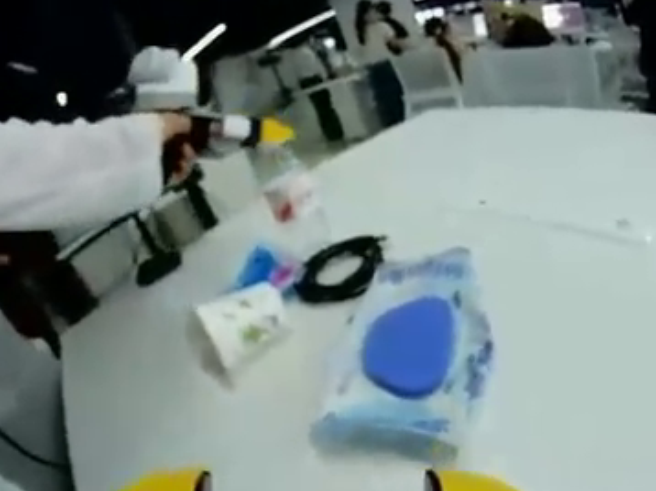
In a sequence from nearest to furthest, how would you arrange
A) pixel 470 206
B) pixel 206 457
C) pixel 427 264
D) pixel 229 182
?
pixel 206 457
pixel 427 264
pixel 470 206
pixel 229 182

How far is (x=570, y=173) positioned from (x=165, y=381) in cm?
61.9

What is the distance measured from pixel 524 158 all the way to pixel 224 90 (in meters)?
4.915

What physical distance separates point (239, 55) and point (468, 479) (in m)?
5.328

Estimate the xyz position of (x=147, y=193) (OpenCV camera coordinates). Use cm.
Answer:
(-17.5, -5.6, 35.0)

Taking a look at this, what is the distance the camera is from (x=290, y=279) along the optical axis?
44.9 centimetres

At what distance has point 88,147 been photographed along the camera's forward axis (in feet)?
0.983

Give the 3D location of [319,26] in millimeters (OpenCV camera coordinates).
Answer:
(-61, -2698, 4212)

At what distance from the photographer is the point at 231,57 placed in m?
4.608

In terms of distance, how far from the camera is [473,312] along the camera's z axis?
309mm

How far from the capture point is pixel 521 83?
37.74 inches

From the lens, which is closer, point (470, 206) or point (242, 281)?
point (242, 281)

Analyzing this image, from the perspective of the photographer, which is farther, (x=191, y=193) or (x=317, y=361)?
(x=191, y=193)

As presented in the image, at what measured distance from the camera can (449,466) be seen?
20.7cm

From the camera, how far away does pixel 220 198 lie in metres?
2.129

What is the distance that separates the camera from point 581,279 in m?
0.308

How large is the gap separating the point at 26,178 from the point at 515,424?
42.5cm

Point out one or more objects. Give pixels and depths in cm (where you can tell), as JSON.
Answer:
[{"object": "small white printed pouch", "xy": [244, 323], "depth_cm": 35.1}, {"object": "coiled black cable", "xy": [341, 264]}]
